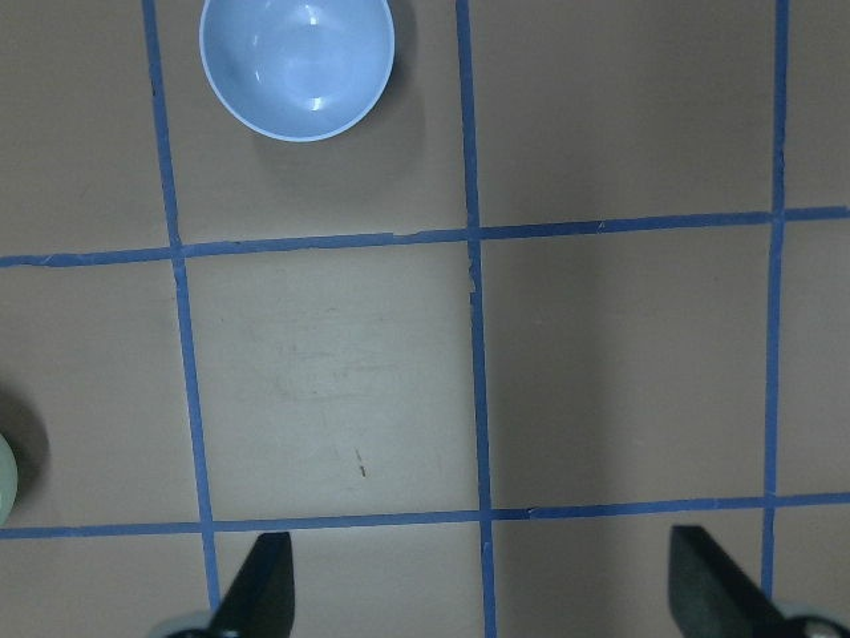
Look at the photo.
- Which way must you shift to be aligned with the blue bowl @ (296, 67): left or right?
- Left
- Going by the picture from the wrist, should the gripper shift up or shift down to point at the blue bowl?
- Up
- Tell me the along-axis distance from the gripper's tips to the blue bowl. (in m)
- 0.335 m
